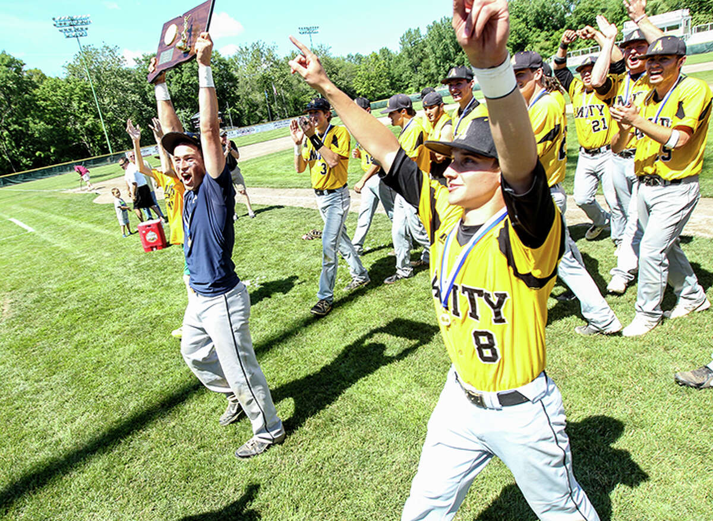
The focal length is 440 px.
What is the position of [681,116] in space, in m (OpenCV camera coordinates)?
(3.02, -1.34, 4.12)

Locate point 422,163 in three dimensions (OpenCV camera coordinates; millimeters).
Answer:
(530, -781, 3572)

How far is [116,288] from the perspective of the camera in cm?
871

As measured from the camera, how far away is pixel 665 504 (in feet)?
9.16

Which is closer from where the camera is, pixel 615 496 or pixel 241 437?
pixel 615 496

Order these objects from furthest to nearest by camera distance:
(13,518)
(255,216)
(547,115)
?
(255,216) > (547,115) > (13,518)

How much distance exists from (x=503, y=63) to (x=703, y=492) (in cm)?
311

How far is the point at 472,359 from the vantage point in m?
2.08

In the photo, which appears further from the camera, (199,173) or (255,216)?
(255,216)

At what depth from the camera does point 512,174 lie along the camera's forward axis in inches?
58.9

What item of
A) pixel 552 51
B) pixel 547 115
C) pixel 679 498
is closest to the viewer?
pixel 679 498

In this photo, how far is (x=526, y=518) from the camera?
2.87 m

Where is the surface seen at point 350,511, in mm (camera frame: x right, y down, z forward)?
(-40, 1764, 3107)

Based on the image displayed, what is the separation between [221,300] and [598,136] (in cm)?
582

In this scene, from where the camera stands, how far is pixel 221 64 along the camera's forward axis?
76.8 meters

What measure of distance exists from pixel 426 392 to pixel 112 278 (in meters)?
7.86

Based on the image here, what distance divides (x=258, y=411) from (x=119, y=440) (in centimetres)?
161

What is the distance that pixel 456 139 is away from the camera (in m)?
1.96

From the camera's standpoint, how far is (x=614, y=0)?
234ft

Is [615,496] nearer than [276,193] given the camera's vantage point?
Yes

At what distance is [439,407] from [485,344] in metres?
0.56

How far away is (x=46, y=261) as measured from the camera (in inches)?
466

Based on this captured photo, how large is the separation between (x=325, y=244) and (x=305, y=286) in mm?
1392
